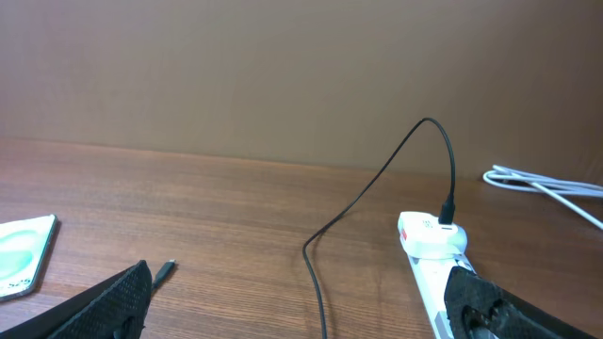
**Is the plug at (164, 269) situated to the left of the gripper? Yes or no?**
Yes.

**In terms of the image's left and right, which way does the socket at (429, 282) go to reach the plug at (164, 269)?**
Left.

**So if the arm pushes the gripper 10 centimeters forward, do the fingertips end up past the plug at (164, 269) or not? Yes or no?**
No.

